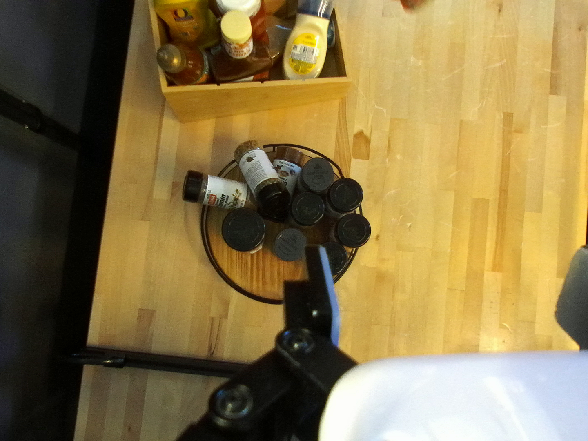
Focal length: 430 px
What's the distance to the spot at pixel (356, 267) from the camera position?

26.9 inches.

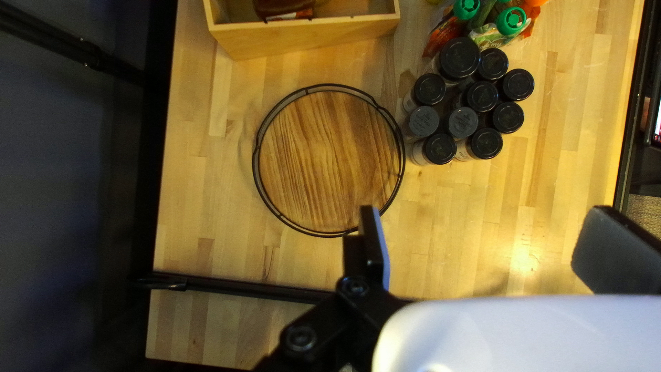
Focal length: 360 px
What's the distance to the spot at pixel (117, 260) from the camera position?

29.4 inches.

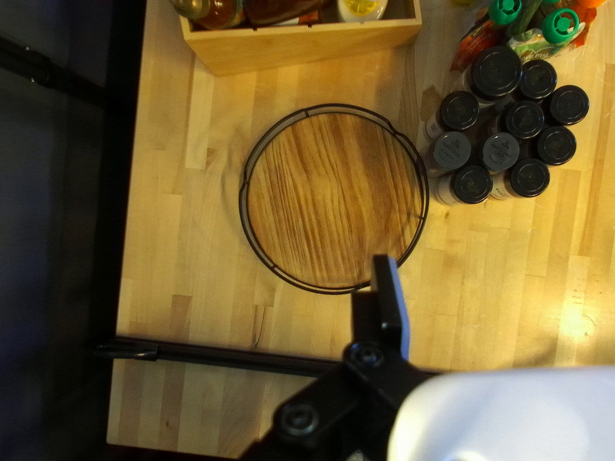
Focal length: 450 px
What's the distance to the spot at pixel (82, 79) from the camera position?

29.9 inches.

